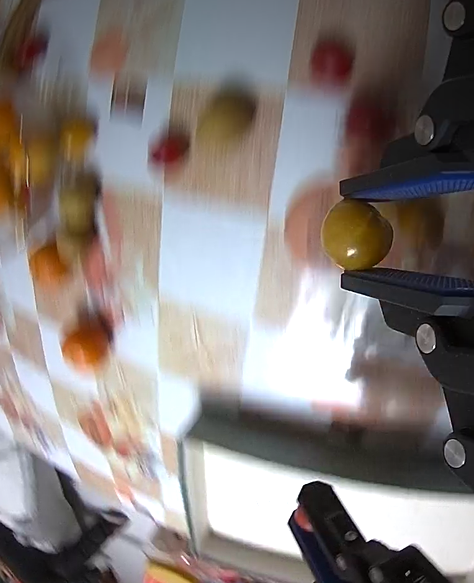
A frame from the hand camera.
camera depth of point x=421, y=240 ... 15.3 centimeters
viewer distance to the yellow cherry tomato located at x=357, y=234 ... 10.5 centimeters
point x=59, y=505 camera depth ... 150.5 centimeters
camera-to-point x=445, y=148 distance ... 6.6 centimeters
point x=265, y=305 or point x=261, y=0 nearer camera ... Point x=261, y=0
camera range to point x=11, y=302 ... 31.8 centimeters
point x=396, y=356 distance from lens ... 20.1 centimeters
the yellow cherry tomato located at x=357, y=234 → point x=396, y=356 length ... 12.3 centimeters
